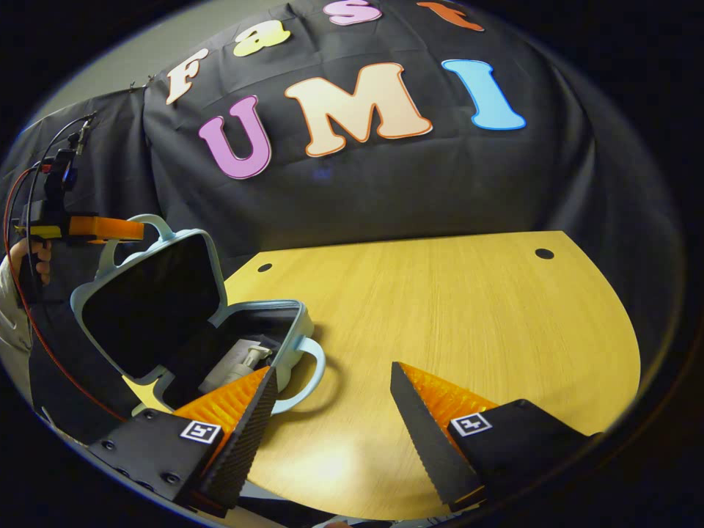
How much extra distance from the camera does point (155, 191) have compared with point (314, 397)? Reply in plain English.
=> With point (314, 397) set to zero depth, point (155, 191) sits at 45.8 centimeters.
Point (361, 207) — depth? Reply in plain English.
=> Point (361, 207) has a depth from the camera of 71.5 centimeters.
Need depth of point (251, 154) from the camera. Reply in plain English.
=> Looking through the camera, point (251, 154) is about 67.3 centimeters away.
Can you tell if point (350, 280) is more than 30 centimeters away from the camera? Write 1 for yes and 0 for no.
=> 1
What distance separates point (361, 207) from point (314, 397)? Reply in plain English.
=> Between point (361, 207) and point (314, 397), the distance is 60.0 centimeters.
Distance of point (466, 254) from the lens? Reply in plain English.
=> The estimated depth of point (466, 254) from the camera is 58.5 centimeters.
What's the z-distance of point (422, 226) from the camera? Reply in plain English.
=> Looking through the camera, point (422, 226) is about 70.9 centimeters away.
